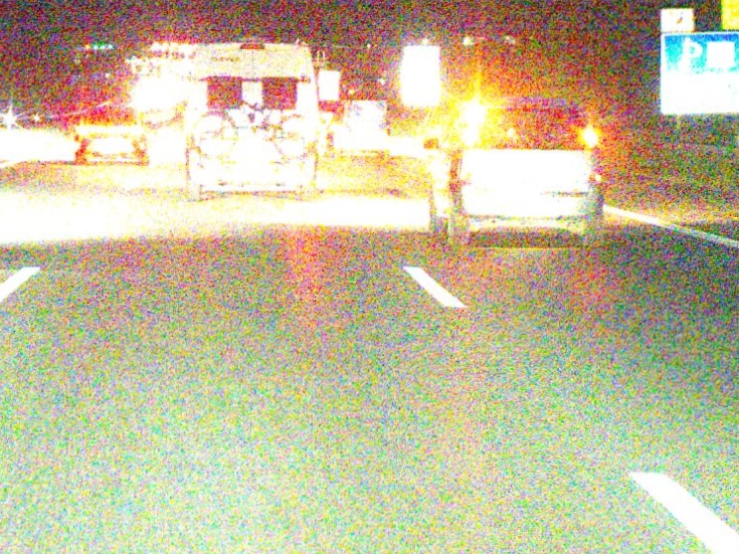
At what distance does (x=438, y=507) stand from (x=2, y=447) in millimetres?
2927

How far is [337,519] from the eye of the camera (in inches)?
500

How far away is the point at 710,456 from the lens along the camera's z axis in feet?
50.0

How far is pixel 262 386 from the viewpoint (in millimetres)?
18557

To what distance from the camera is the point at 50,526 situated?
12.4 m

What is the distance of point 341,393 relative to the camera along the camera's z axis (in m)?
18.1

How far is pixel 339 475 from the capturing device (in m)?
14.1

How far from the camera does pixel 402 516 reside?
42.1 feet

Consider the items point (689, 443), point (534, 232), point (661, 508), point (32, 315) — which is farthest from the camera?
point (534, 232)

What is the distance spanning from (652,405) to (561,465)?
10.3 ft

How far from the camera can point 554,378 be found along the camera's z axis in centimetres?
1932

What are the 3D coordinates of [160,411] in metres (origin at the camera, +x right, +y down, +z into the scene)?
(-1.04, 0.67, 17.00)

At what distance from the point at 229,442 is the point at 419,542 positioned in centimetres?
343

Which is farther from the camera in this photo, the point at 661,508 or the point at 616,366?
the point at 616,366

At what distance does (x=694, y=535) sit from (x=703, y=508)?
2.84ft

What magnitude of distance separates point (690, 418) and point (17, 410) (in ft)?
11.0

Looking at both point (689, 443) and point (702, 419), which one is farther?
point (702, 419)

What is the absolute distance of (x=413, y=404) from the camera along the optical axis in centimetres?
1750

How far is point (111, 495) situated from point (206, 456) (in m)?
1.59

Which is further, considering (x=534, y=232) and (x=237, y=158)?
(x=237, y=158)

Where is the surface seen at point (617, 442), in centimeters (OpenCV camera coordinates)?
(113, 75, 1570)

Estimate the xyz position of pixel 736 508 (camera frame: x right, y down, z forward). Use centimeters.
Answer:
(141, 88, 1322)

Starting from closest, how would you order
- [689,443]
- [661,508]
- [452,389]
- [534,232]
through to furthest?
[661,508] → [689,443] → [452,389] → [534,232]
